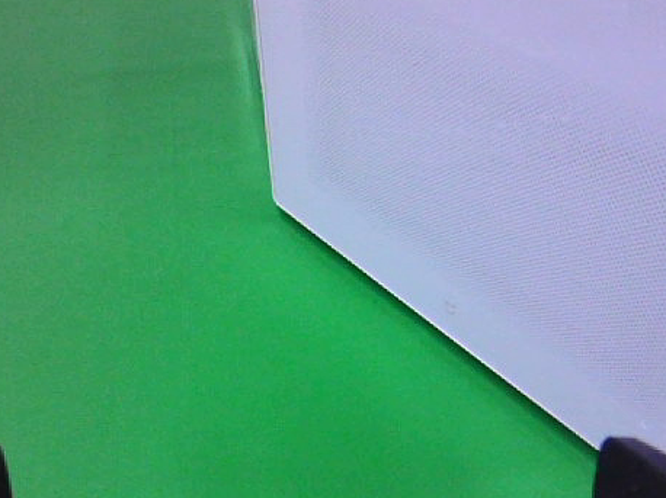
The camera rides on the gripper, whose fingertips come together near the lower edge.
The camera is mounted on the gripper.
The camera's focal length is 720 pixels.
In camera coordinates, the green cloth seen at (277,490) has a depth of 39.0 centimeters.
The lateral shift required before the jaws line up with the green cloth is 1.2 centimeters left.
